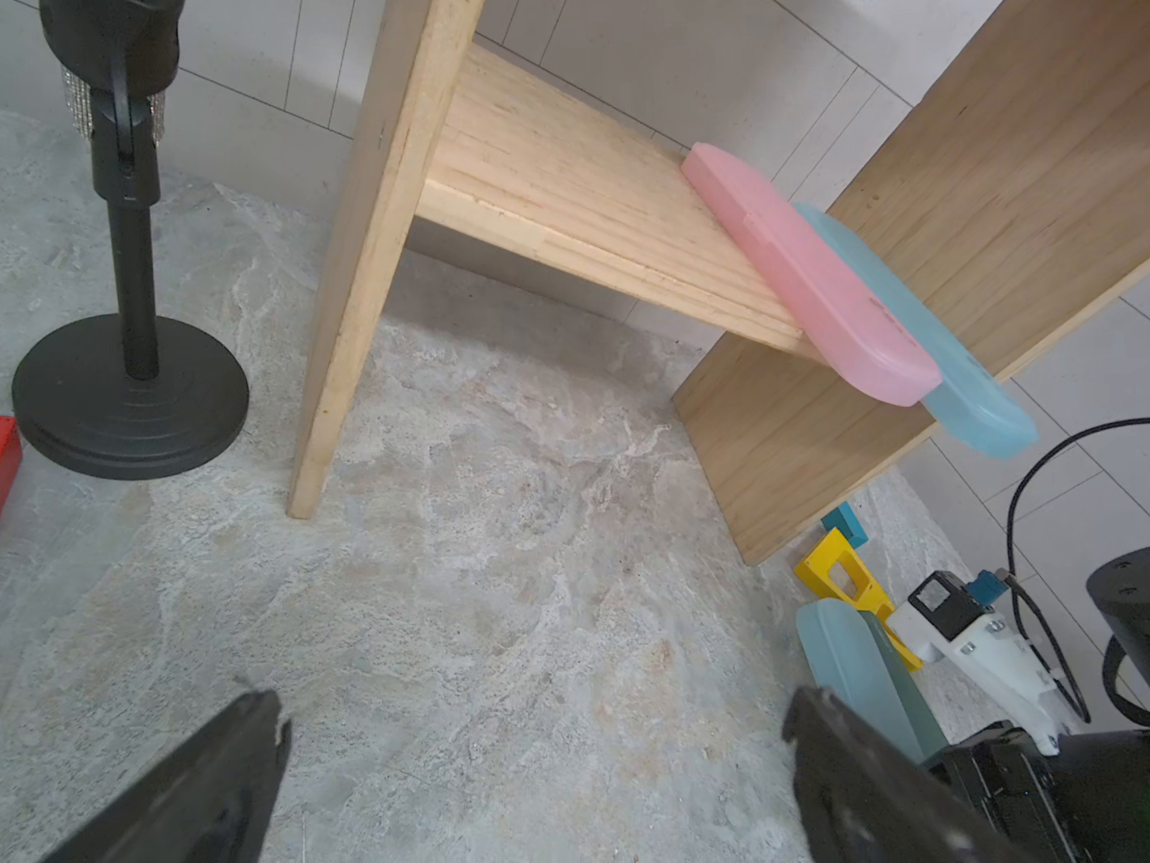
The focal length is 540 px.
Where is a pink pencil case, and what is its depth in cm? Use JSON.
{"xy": [870, 349], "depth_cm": 26.5}
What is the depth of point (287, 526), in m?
0.304
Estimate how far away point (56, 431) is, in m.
0.271
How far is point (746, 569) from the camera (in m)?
0.459
